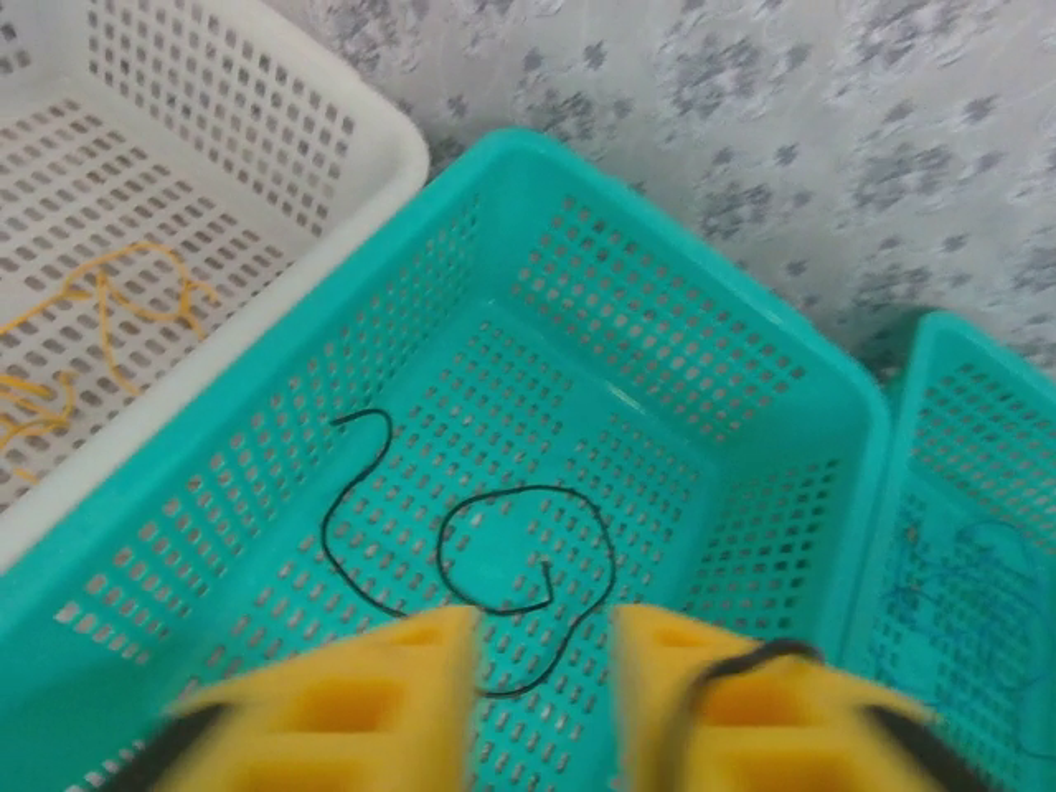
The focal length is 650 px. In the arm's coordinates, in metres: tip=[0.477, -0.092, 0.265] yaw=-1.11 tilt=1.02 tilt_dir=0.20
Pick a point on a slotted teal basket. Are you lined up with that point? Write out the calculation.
Slotted teal basket: at (660, 231)
Spot straight below the gripper: (343, 724)
Gap right in the picture ≈ 0.118 m
Gap up in the picture ≈ 0.233 m
Picture right, in the arm's axes = (cos(yaw), sin(yaw)) = (cos(-1.11), sin(-1.11)) = (0.445, -0.896)
Picture up, in the arm's axes = (-sin(yaw), cos(yaw)) = (0.896, 0.445)
Move = gap right × picture right + gap up × picture up = 0.118 × (0.445, -0.896) + 0.233 × (0.896, 0.445) = (0.261, -0.002) m
Goal = tip + move = (0.477, -0.092) + (0.261, -0.002) = (0.738, -0.094) m
Distance to move = √(0.261² + (-0.002)²) = 0.261 m
Lined up (within 0.02 m)? 0.261 ≥ 0.02, so no
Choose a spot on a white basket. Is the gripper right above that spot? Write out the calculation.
White basket: at (388, 149)
Spot straight below the gripper: (343, 724)
Gap right in the picture ≈ -0.027 m, after correcting for the viewing angle (in raw pixels, the point is right of the landing spot)
Gap up in the picture ≈ 0.245 m
Picture right, in the arm's axes = (cos(yaw), sin(yaw)) = (cos(-1.11), sin(-1.11)) = (0.445, -0.896)
Picture up, in the arm's axes = (-sin(yaw), cos(yaw)) = (0.896, 0.445)
Move = gap right × picture right + gap up × picture up = -0.027 × (0.445, -0.896) + 0.245 × (0.896, 0.445) = (0.208, 0.133) m
Goal = tip + move = (0.477, -0.092) + (0.208, 0.133) = (0.685, 0.041) m
Distance to move = √(0.208² + 0.133²) = 0.247 m
Lined up (within 0.02 m)? 0.247 ≥ 0.02, so no
